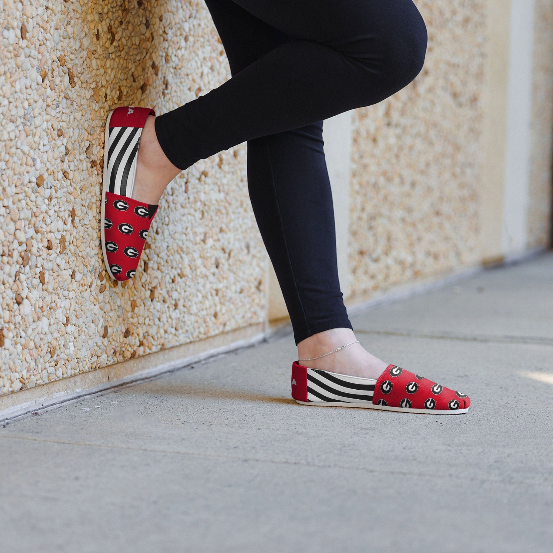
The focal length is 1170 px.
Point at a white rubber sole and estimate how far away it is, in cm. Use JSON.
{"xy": [387, 407], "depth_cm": 164.2}
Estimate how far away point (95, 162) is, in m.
1.686
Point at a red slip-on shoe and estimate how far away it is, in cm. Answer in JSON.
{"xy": [376, 391], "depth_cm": 163.7}
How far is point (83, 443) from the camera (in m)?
1.466
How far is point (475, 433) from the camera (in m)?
1.534
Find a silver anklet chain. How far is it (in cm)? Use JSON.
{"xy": [329, 351], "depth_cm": 164.6}
